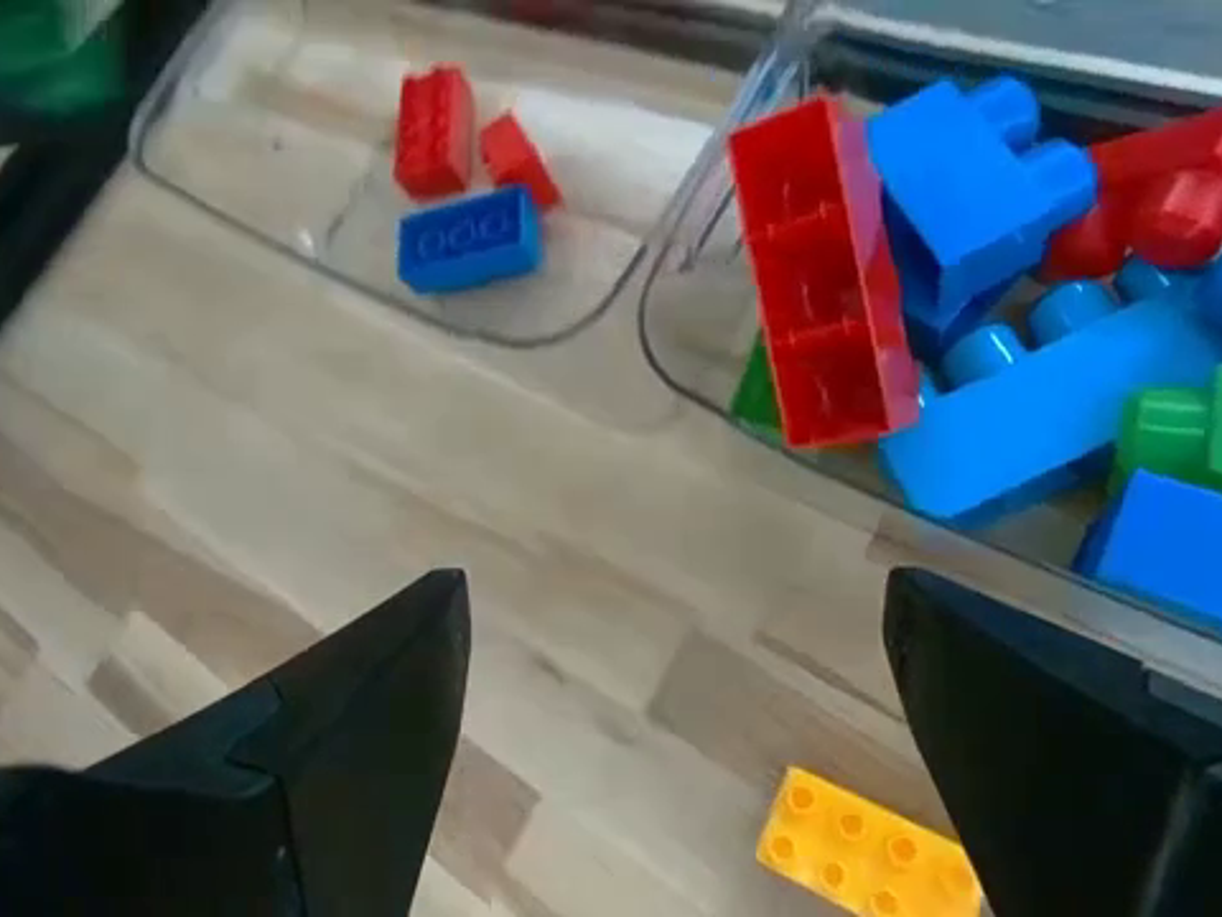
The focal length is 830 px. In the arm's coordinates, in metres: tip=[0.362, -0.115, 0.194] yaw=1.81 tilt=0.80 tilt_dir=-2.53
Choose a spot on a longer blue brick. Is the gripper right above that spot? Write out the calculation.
Longer blue brick: pixel (1027, 419)
Going straight down, the gripper lands at: (843, 715)
Offset right in the picture ≈ 0.070 m
Offset up in the picture ≈ 0.087 m
Picture right, in the arm's axes = (cos(yaw), sin(yaw)) = (cos(1.81), sin(1.81)) = (-0.237, 0.972)
Picture up, in the arm's axes = (-sin(yaw), cos(yaw)) = (-0.972, -0.237)
Move = offset right × picture right + offset up × picture up = 0.070 × (-0.237, 0.972) + 0.087 × (-0.972, -0.237) = (-0.101, 0.047) m
Target = tip + move = (0.362, -0.115) + (-0.101, 0.047) = (0.261, -0.068) m
Distance to move = √((-0.101)² + 0.047²) = 0.111 m
Lined up (within 0.02 m)? 0.111 ≥ 0.02, so no
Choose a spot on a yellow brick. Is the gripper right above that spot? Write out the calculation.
Yellow brick: pixel (879, 864)
Going straight down, the gripper lands at: (843, 715)
Offset right in the picture ≈ 0.009 m
Offset up in the picture ≈ -0.045 m
Picture right, in the arm's axes = (cos(yaw), sin(yaw)) = (cos(1.81), sin(1.81)) = (-0.237, 0.972)
Picture up, in the arm's axes = (-sin(yaw), cos(yaw)) = (-0.972, -0.237)
Move = offset right × picture right + offset up × picture up = 0.009 × (-0.237, 0.972) + (-0.045) × (-0.972, -0.237) = (0.042, 0.019) m
Target = tip + move = (0.362, -0.115) + (0.042, 0.019) = (0.404, -0.096) m
Distance to move = √(0.042² + 0.019²) = 0.046 m
Lined up (within 0.02 m)? 0.046 ≥ 0.02, so no
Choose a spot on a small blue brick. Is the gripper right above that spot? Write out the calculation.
Small blue brick: pixel (472, 240)
Going straight down, the gripper lands at: (843, 715)
Offset right in the picture ≈ -0.140 m
Offset up in the picture ≈ 0.208 m
Picture right, in the arm's axes = (cos(yaw), sin(yaw)) = (cos(1.81), sin(1.81)) = (-0.237, 0.972)
Picture up, in the arm's axes = (-sin(yaw), cos(yaw)) = (-0.972, -0.237)
Move = offset right × picture right + offset up × picture up = -0.140 × (-0.237, 0.972) + 0.208 × (-0.972, -0.237) = (-0.169, -0.185) m
Target = tip + move = (0.362, -0.115) + (-0.169, -0.185) = (0.193, -0.300) m
Distance to move = √((-0.169)² + (-0.185)²) = 0.251 m
Lined up (within 0.02 m)? 0.251 ≥ 0.02, so no
